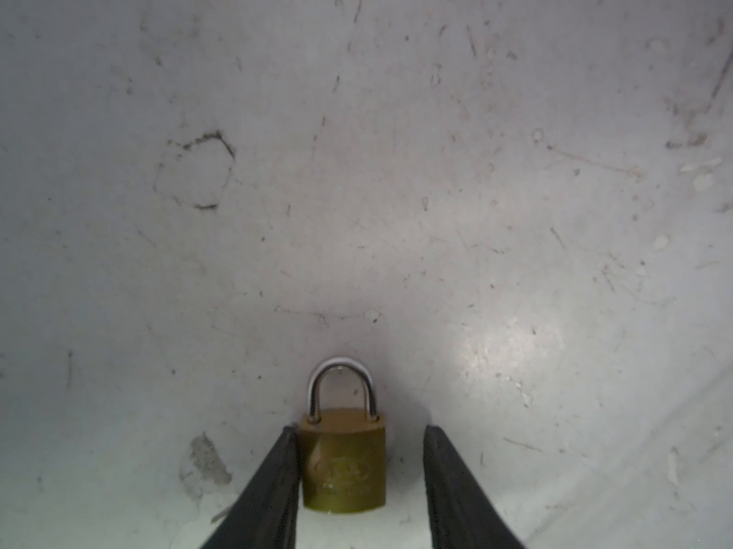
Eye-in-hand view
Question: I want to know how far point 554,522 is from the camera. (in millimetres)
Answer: 101 mm

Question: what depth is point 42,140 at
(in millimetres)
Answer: 87 mm

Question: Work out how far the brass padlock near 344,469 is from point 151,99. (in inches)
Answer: 4.3 in

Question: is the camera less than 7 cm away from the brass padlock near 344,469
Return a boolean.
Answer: false

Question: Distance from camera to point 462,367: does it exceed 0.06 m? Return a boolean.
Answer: true

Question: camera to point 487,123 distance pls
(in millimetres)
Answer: 84 mm

